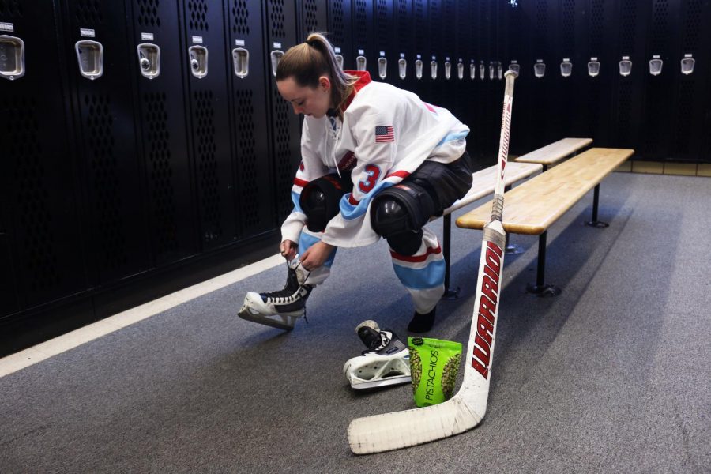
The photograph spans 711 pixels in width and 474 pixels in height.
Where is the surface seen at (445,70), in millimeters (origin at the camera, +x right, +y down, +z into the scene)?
(775, -1438, 5148)

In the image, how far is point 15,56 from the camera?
6.70 ft

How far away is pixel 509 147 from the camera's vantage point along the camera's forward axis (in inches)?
259

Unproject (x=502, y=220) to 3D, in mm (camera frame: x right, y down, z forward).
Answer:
(521, -60, 2115)

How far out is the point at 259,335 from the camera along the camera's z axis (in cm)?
225

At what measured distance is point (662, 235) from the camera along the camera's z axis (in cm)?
358

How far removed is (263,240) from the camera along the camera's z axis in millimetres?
3342

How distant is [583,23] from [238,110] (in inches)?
168

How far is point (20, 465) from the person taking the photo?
4.88ft

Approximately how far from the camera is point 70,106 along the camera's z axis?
88.4 inches

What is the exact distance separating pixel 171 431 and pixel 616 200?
407 cm

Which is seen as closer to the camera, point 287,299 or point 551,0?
point 287,299

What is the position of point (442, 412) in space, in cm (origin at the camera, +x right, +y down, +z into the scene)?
(22, 46, 155)

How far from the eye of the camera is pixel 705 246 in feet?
10.8

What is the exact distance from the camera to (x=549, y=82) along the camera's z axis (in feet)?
20.6

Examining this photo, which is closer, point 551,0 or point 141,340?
point 141,340

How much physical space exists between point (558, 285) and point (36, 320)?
2.19 metres

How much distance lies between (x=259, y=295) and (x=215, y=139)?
1.12 metres

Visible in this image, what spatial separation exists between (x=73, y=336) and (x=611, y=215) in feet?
11.4

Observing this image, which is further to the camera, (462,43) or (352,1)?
(462,43)

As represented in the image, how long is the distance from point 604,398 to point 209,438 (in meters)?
1.10

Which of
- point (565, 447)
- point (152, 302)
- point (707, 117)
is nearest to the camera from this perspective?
point (565, 447)

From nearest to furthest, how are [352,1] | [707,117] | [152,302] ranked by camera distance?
[152,302] → [352,1] → [707,117]
